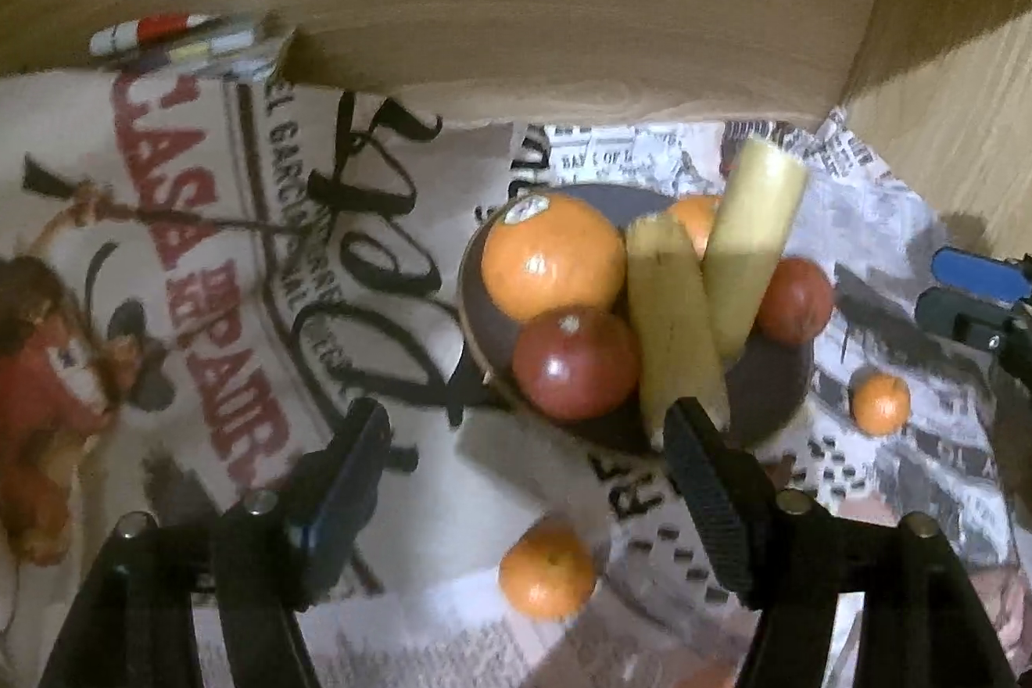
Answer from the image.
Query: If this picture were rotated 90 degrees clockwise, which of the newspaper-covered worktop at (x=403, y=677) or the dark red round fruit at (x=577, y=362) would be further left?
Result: the newspaper-covered worktop
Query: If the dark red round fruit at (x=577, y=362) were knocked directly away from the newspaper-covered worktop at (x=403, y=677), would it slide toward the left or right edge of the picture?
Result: right
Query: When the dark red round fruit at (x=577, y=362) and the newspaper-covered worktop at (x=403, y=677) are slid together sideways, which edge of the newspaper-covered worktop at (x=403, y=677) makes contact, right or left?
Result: right
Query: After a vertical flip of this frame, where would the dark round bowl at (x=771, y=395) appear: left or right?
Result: right
